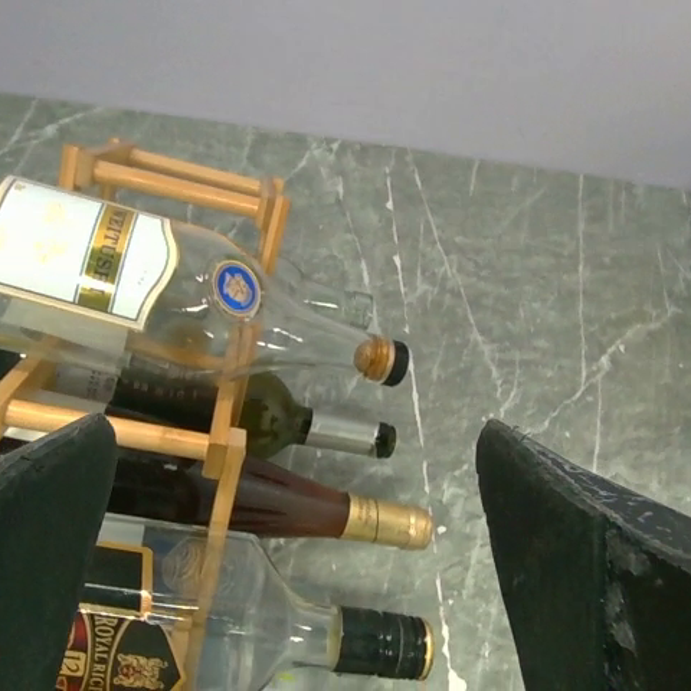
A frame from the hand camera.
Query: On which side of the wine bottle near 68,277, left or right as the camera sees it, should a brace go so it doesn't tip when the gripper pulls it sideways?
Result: right
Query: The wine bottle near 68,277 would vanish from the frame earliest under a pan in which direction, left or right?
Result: right
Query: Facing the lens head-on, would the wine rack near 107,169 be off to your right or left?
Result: right
